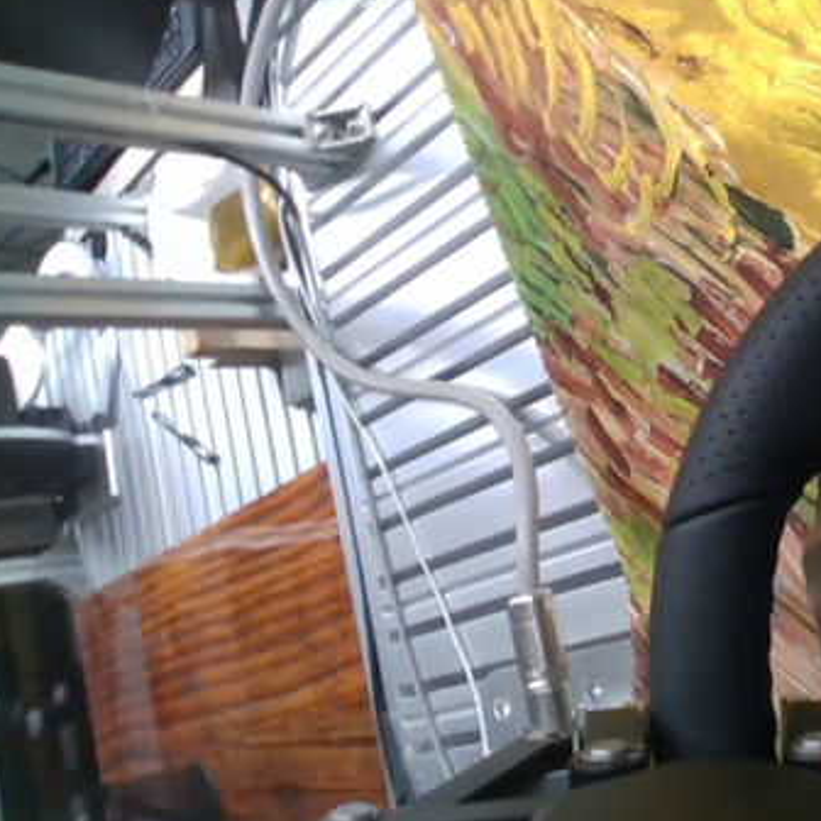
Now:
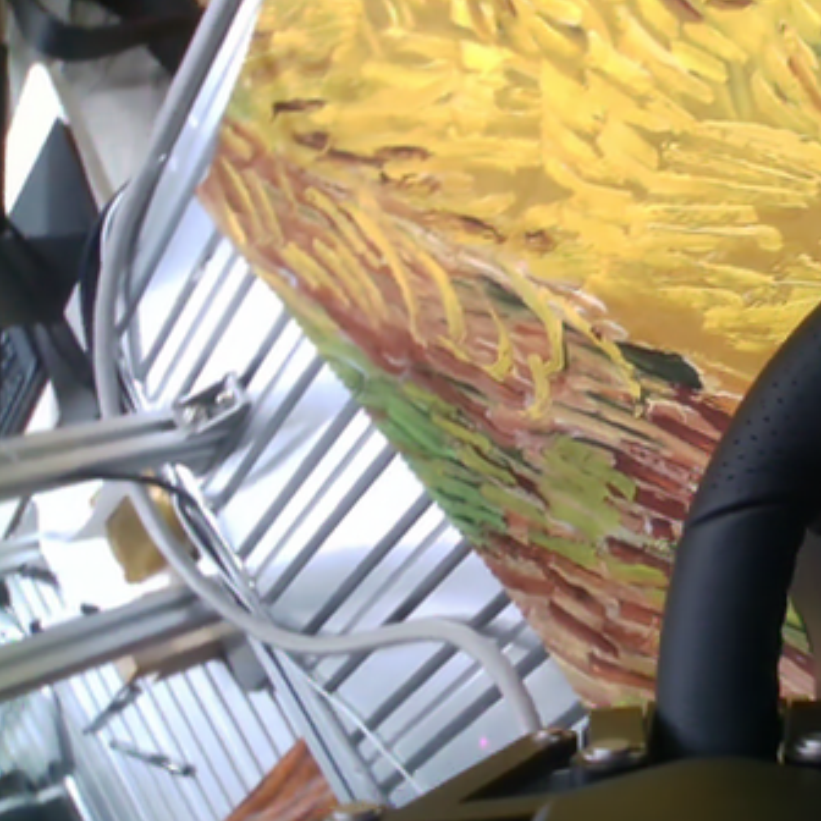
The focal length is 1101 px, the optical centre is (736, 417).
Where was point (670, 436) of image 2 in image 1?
[748, 286]
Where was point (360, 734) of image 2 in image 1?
[378, 470]
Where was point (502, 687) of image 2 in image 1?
[515, 470]
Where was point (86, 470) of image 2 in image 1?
[214, 146]
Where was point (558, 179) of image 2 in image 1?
[726, 12]
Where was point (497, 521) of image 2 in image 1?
[564, 320]
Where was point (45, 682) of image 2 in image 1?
[112, 331]
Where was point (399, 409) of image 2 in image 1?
[510, 189]
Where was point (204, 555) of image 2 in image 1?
[290, 266]
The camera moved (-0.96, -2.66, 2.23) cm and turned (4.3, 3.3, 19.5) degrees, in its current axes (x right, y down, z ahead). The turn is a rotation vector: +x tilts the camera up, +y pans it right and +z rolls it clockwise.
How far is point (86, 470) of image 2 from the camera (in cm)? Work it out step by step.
Same point in image 1: (214, 146)
Lens distortion: small
With the camera's turn undone = (214, 146) rotated by (-4.3, -3.3, -19.5) degrees = (92, 427)
Disparity in y = 427 - 470 = -43 px
Pixels from centre = 427 - 417 = 10 px
Depth = (focal length * move down - pixels from centre * move ahead) / disparity = (1101 * (-2.66) - 10 * 2.23) / (-43) = (-2928.66 - 22.3) / (-43) = -2950.96 / (-43) = 68.6 cm
